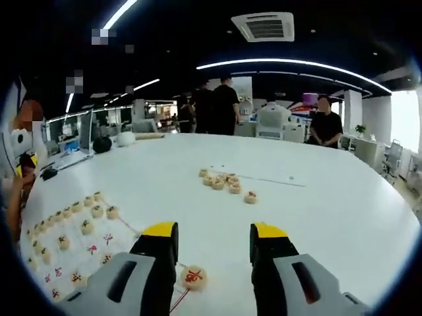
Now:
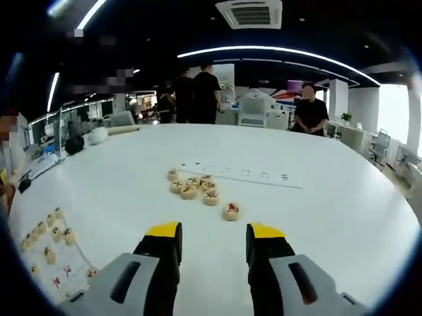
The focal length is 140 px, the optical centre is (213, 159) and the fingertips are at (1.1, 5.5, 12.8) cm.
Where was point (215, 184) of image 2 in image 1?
[238, 179]
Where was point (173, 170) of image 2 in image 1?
[204, 169]
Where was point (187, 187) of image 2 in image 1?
[217, 180]
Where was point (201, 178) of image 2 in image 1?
[227, 175]
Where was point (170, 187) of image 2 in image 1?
[203, 181]
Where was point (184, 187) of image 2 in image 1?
[214, 180]
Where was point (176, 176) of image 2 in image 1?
[207, 173]
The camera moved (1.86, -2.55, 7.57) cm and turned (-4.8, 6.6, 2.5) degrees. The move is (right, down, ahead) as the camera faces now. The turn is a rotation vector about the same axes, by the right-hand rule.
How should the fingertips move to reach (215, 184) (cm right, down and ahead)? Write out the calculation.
Match in image 1: (238, 179)
Lens distortion: small
Corrected for the turn = (238, 179) rotated by (4.8, -6.6, -2.5) degrees = (222, 166)
Shift in y = 166 - 184 = -18 px
Pixels from centre = 166 - 159 = 7 px
Depth = (focal length * move down - pixels from centre * move ahead) / shift = (140 * (-2.55) - 7 * 7.57) / (-18) = (-357 - 52.99) / (-18) = -409.99 / (-18) = 22.8 cm
Right of the camera = (x - centre x) * depth / focal length = (215 - 213) * 22.8 / 140 = 0.3 cm
Down from the camera = (y - centre y) * depth / focal length = (184 - 159) * 22.8 / 140 = 4.1 cm
From the fingertips = (right, down, depth) - fingertips = (0.3, 4.1, 22.8) - (1.1, 5.5, 12.8) = (-0.8, -1.4, 10.0) cm
Between the fingers? no
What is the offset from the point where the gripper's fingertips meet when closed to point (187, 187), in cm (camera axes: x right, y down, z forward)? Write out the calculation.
Match in image 1: (217, 180)
Lens distortion: small
Corrected for the turn = (217, 180) rotated by (4.8, -6.6, -2.5) degrees = (202, 168)
Shift in y = 168 - 187 = -19 px
Pixels from centre = 168 - 159 = 9 px
Depth = (focal length * move down - pixels from centre * move ahead) / shift = (140 * (-2.55) - 9 * 7.57) / (-19) = (-357 - 68.13) / (-19) = -425.13 / (-19) = 22.4 cm
Right of the camera = (x - centre x) * depth / focal length = (187 - 213) * 22.4 / 140 = -4.2 cm
Down from the camera = (y - centre y) * depth / focal length = (187 - 159) * 22.4 / 140 = 4.5 cm
From the fingertips = (right, down, depth) - fingertips = (-4.2, 4.5, 22.4) - (1.1, 5.5, 12.8) = (-5.3, -1.0, 9.6) cm
Between the fingers? no
